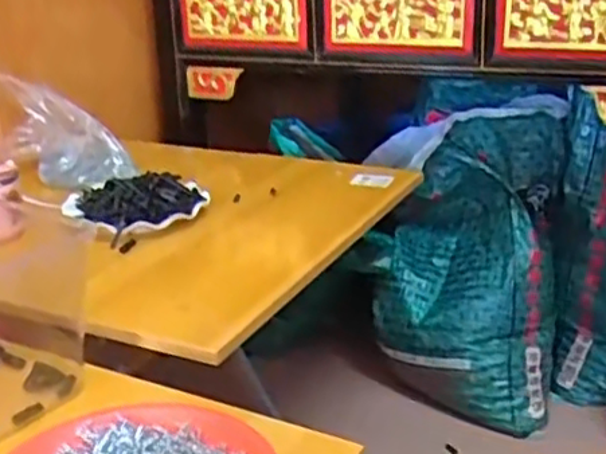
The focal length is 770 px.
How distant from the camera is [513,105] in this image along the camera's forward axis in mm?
1391

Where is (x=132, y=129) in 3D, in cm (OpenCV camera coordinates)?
(-33.8, -19.3, 153.7)

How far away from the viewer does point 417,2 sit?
121.1 centimetres

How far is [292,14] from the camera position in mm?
1298

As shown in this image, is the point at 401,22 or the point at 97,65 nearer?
the point at 401,22

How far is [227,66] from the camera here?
1.42m

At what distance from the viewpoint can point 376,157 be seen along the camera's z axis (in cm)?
152.4

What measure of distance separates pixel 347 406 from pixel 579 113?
0.70 meters

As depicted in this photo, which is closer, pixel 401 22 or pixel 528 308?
pixel 401 22

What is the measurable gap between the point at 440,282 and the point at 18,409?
0.98 m

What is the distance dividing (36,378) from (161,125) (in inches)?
36.99

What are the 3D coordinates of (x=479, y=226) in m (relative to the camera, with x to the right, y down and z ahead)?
(0.340, -0.001, 1.494)

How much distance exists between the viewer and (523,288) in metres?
1.42

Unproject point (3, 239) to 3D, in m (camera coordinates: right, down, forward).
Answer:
(-0.362, 0.015, 0.939)

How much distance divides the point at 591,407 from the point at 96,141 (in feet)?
3.27

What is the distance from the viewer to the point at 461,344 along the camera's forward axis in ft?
4.61

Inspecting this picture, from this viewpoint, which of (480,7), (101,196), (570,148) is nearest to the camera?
(101,196)

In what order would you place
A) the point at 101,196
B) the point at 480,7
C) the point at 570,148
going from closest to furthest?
the point at 101,196, the point at 480,7, the point at 570,148

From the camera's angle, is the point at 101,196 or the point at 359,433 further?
the point at 359,433

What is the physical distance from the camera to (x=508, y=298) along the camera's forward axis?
141.9 centimetres

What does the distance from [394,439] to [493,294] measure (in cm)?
33.9

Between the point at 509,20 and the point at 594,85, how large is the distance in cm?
16.2

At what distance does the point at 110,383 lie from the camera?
0.65 meters
